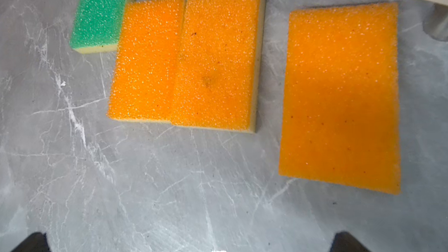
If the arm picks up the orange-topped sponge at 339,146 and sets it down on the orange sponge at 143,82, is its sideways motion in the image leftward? yes
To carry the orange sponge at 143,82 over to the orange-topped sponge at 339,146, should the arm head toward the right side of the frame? yes
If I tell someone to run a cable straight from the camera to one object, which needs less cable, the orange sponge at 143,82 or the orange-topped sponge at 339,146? the orange-topped sponge
